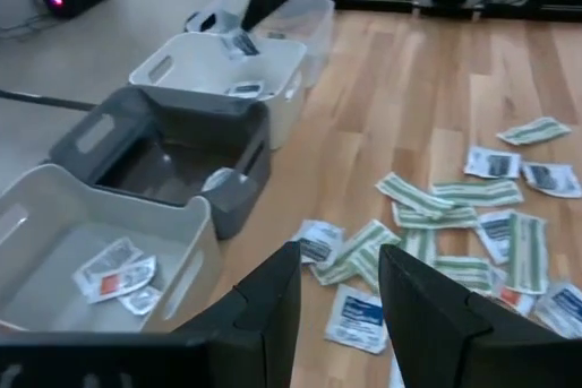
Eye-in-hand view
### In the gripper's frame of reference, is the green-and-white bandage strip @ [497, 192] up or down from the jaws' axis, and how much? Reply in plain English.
Shift 0.068 m down.

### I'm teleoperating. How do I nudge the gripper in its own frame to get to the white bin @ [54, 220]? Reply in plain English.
The hand-frame displacement from the fingertips to the white bin @ [54, 220] is 0.271 m to the left, 0.087 m down and 0.241 m forward.

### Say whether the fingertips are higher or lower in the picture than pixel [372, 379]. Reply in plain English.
The fingertips are higher in the picture.

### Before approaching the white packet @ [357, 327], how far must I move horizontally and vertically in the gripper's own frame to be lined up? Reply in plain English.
Move the gripper 0.026 m to the right and 0.146 m down.

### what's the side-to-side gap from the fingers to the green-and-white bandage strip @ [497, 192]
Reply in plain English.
Estimate: 0.186 m to the right.

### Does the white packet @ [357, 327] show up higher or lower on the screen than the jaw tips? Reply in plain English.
In the 2D image, the white packet @ [357, 327] appears lower than the jaw tips.

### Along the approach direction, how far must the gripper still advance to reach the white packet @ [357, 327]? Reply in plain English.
Around 0.153 m to go.

